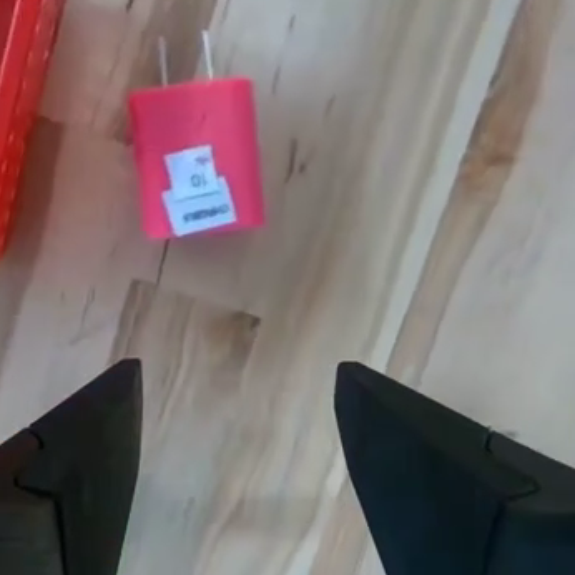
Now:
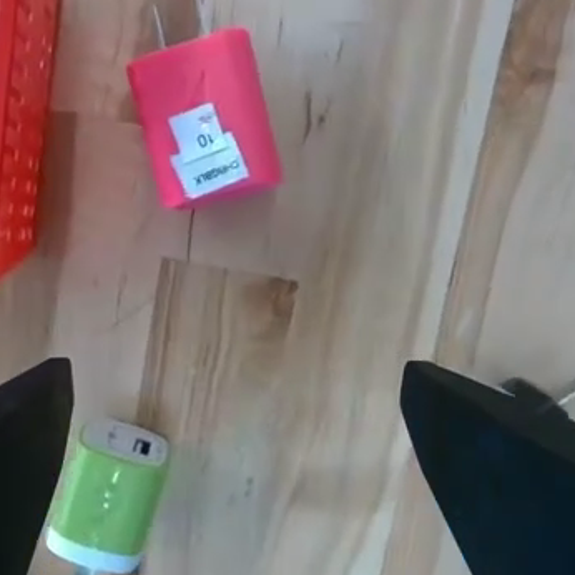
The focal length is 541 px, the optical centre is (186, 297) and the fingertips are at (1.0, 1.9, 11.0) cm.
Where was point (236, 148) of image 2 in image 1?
[228, 194]
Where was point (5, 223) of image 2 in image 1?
out of view
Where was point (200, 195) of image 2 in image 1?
[187, 233]
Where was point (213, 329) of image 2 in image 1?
[174, 354]
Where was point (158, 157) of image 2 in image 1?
[149, 189]
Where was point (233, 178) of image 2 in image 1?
[221, 221]
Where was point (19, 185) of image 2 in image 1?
[4, 193]
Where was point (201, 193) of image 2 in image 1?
[188, 231]
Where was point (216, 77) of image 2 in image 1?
[217, 122]
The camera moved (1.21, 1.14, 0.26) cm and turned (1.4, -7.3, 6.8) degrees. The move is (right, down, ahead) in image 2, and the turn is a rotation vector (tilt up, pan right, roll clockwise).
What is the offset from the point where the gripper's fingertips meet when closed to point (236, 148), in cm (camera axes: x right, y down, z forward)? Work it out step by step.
In image 1: (228, 194)
Lens distortion: small
Corrected for the turn = (228, 194) rotated by (-1.4, 7.3, -6.8) degrees = (286, 198)
Parallax in x = 286 − 236 = 50 px
Pixels from centre = 286 − 186 = 100 px
Depth = (focal length × move right − pixels from centre × move ahead) / parallax = (541 × 1.21 − 100 × 0.26) / 50 = (654.61 − 26) / 50 = 628.61 / 50 = 12.6 cm
Right of the camera = (x − centre x) × depth / focal length = (236 − 186) × 12.6 / 541 = 1.2 cm
Down from the camera = (y − centre y) × depth / focal length = (148 − 297) × 12.6 / 541 = -3.5 cm
From the fingertips = (right, down, depth) − fingertips = (1.2, -3.5, 12.6) − (1.0, 1.9, 11.0) = (0.2, -5.4, 1.6) cm
Would closing now pinch that exact spot? no
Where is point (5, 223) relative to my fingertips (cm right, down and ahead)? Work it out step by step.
In image 1: out of view, so can't triangulate
Estimated depth ≈ 13.8 cm
Right of the camera = (x − centre x) × depth / focal length = (5 − 186) × 13.8 / 541 = -4.6 cm
Down from the camera = (y − centre y) × depth / focal length = (223 − 297) × 13.8 / 541 = -1.9 cm
From the fingertips = (right, down, depth) − fingertips = (-4.6, -1.9, 13.8) − (1.0, 1.9, 11.0) = (-5.6, -3.8, 2.8) cm
Would closing now pinch that exact spot? no
